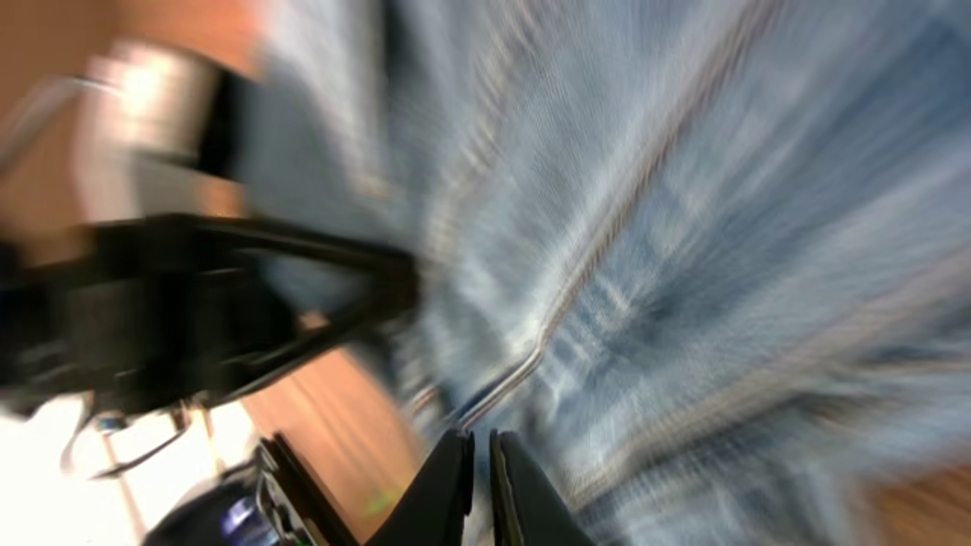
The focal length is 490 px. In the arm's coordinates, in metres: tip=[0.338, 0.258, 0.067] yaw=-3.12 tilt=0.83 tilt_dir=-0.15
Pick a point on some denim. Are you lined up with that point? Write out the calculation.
Denim: pixel (662, 175)
Going straight down, the gripper lands at: (662, 346)
Error right in the picture: about -0.005 m
Error up in the picture: about 0.047 m
Picture right, in the arm's axes = (cos(yaw), sin(yaw)) = (cos(-3.12), sin(-3.12)) = (-1.000, -0.022)
Picture up, in the arm's axes = (-sin(yaw), cos(yaw)) = (0.022, -1.000)
Move = error right * picture right + error up * picture up = -0.005 * (-1.000, -0.022) + 0.047 * (0.022, -1.000) = (0.006, -0.047) m
New position = tip + move = (0.338, 0.258) + (0.006, -0.047) = (0.344, 0.211) m
Distance to move = sqrt(0.006^2 + (-0.047)^2) = 0.047 m
Lined up (within 0.02 m)? 0.047 >= 0.02, so no
